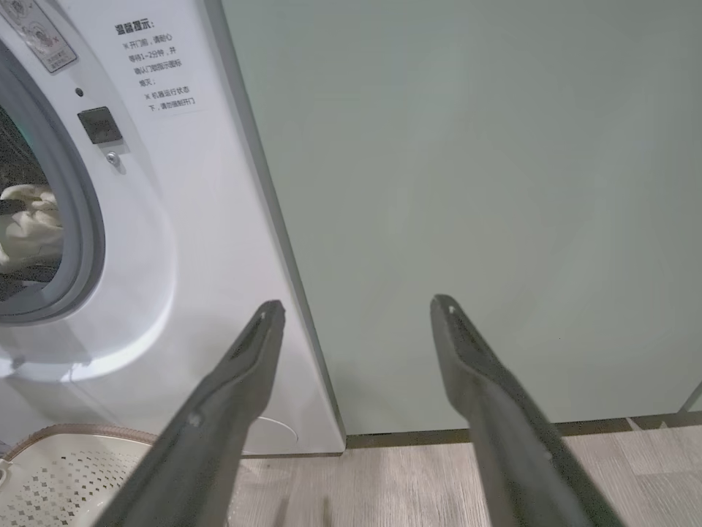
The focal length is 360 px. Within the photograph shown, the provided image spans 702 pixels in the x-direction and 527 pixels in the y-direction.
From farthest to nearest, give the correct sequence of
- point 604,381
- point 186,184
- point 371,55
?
point 604,381, point 186,184, point 371,55

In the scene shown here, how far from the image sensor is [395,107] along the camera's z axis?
0.696ft

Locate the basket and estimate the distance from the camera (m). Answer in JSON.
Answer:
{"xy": [60, 468], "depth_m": 0.471}

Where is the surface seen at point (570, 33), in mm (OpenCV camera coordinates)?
(120, -126, 187)

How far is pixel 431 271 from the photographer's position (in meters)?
0.289

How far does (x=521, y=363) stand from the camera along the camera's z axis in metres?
0.362

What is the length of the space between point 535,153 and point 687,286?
0.210m

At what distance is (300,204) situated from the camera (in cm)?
25.3

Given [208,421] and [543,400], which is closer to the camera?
[208,421]

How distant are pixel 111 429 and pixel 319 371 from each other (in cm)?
28.2

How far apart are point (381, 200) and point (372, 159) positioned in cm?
3.0

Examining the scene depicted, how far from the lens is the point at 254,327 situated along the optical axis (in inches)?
3.63

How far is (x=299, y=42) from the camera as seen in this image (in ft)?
0.632

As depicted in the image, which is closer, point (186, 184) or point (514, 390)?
point (514, 390)

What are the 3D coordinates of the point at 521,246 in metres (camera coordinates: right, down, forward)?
(0.132, -0.013, 0.274)

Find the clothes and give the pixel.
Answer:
(27,227)

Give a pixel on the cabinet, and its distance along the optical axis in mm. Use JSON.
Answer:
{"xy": [515, 184], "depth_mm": 241}

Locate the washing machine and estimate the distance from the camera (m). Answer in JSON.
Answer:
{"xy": [184, 219], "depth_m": 0.265}

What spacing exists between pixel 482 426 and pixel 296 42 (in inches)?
8.04

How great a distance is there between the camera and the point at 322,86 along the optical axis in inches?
8.13

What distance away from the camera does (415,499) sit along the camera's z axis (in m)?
0.466
